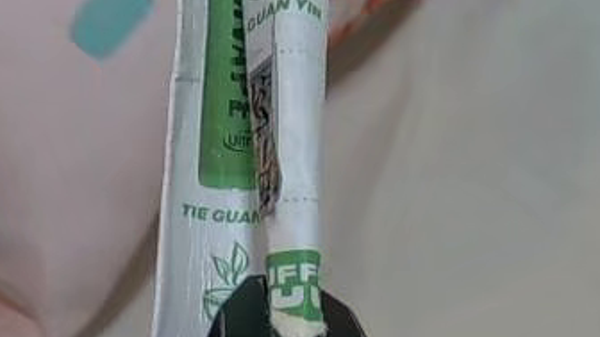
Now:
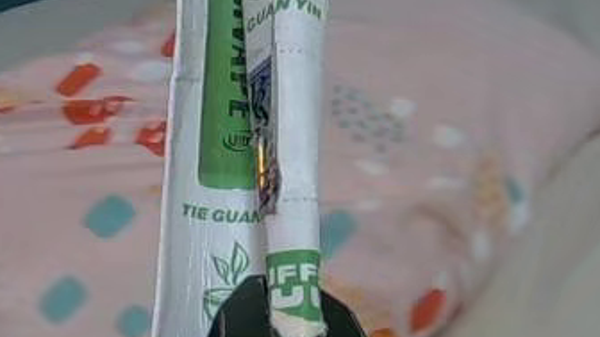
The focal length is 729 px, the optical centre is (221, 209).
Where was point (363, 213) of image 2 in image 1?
out of view
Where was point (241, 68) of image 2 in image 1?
moved
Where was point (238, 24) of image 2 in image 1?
moved
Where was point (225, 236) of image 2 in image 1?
moved
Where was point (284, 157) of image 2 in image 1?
moved
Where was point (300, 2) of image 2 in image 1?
moved
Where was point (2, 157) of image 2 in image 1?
out of view
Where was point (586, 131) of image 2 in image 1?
out of view
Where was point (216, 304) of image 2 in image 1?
moved
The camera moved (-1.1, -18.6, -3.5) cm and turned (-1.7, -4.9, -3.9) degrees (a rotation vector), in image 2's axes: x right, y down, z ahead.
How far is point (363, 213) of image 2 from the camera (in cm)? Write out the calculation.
Same point in image 1: out of view, so can't triangulate
Depth by eye: about 38.0 cm
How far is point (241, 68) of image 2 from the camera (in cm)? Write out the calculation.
Same point in image 1: it moved, so can't triangulate
Depth by eye: about 13.5 cm
